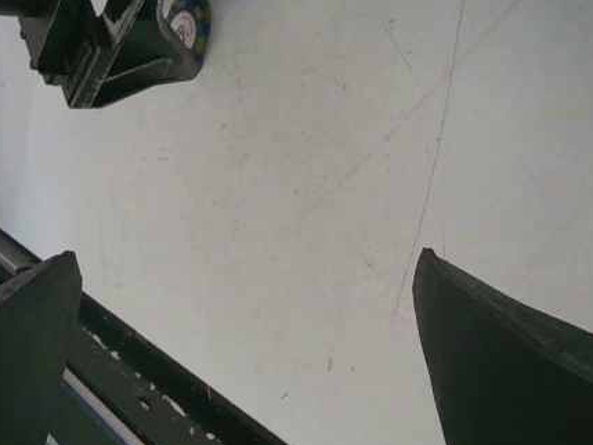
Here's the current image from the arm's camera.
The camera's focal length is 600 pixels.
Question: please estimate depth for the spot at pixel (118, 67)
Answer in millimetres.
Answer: Approximately 300mm.

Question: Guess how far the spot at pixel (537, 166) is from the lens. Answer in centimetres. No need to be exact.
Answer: Approximately 23cm.

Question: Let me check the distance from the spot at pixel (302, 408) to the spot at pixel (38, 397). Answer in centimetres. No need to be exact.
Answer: Approximately 22cm.

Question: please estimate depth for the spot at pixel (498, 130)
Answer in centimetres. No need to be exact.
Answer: Approximately 24cm.

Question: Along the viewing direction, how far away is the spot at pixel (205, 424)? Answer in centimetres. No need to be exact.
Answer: Approximately 38cm.

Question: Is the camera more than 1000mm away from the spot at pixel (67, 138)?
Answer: No.

